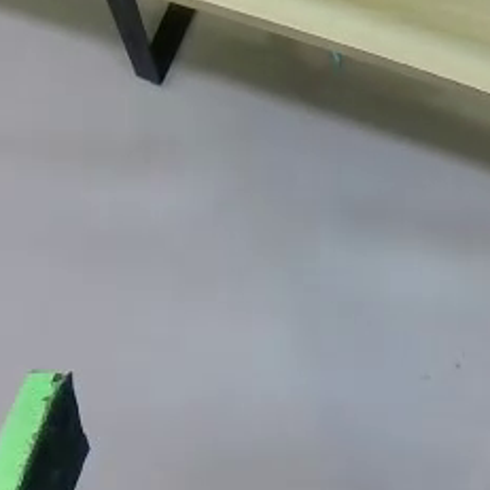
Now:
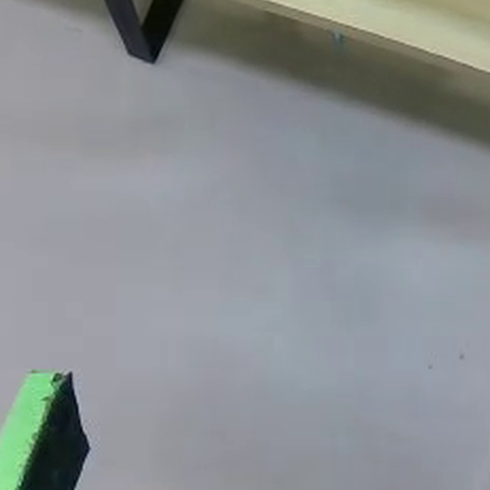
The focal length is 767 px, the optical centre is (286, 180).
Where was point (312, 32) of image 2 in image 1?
[313, 55]
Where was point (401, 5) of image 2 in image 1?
[399, 27]
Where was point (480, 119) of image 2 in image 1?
[474, 139]
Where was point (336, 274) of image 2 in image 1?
[335, 288]
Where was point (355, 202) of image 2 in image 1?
[354, 219]
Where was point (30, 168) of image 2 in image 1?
[39, 184]
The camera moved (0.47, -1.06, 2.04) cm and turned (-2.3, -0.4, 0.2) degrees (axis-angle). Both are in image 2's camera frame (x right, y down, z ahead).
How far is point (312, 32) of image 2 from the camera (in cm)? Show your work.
Match in image 1: (313, 55)
Lens distortion: small
Without the rotation = (313, 55) rotated by (2.3, 0.4, -0.2) degrees = (318, 23)
Shift in y = 23 − 32 = -9 px, too small to triangulate
Depth ≈ 60.5 cm
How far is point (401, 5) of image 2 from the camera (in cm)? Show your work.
Match in image 1: (399, 27)
Lens distortion: too large to triangulate
Depth ≈ 43.7 cm
